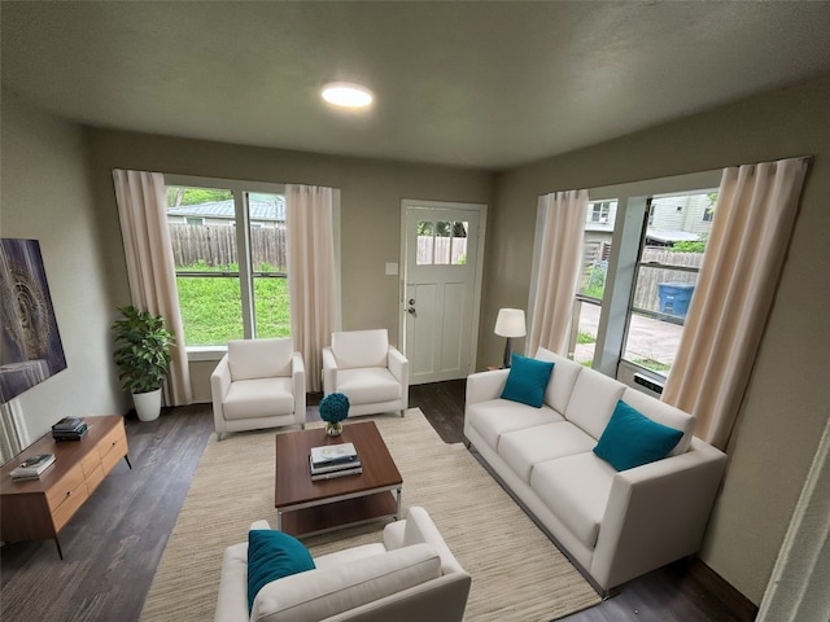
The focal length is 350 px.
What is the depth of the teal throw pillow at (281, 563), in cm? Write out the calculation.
Edge pixels: (251, 529), (251, 614)
True size ~ 30.0 cm
Size in the image = 614 - 529 = 85 px
Depth = focal length * true size / size in the image = 350 * 30.0 / 85 = 123.5 cm
